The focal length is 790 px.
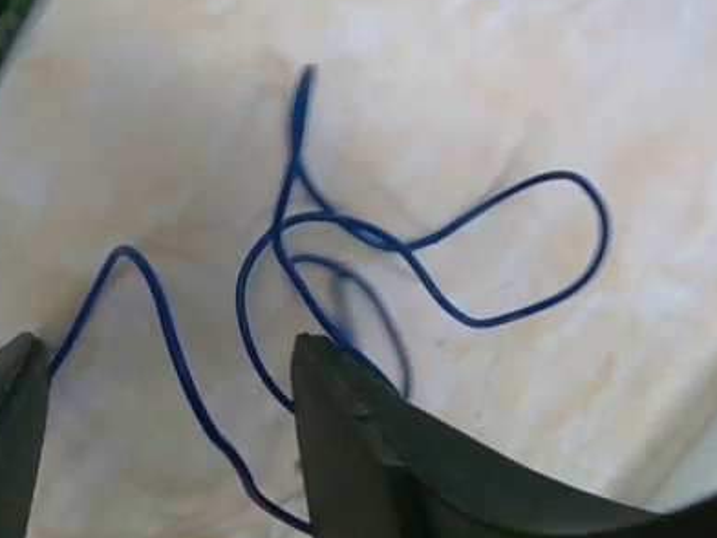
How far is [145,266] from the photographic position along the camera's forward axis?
14.8 centimetres

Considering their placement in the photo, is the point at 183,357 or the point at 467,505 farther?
the point at 183,357

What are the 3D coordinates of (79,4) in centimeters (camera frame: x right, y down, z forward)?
(-4.5, -4.3, 12.1)

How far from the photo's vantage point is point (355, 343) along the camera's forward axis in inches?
7.24

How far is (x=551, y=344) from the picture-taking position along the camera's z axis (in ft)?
0.717

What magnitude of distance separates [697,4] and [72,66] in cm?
14.2

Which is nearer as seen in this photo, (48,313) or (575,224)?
(48,313)

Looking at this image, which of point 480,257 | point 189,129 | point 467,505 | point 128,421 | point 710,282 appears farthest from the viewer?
point 710,282

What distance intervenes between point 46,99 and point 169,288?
4.5 centimetres

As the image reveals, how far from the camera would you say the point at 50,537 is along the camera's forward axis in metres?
0.163

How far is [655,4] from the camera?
0.187 meters

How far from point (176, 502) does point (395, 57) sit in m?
0.107

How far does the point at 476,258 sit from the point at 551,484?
0.108 metres

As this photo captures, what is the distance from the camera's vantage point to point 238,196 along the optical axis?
0.498 ft

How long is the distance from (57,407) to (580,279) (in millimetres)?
133

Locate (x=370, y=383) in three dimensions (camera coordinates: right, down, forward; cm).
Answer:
(0.1, 1.6, 11.8)

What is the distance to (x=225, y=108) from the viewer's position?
5.62 inches

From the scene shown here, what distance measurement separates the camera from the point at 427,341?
19.5cm

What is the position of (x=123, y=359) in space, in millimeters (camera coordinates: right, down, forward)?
(-47, 18, 154)

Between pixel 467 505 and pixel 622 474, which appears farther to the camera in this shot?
pixel 622 474

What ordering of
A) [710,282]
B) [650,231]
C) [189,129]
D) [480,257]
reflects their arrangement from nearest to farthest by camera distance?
[189,129] < [480,257] < [650,231] < [710,282]

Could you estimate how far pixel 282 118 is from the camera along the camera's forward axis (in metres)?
0.150

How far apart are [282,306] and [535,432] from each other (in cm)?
9.6
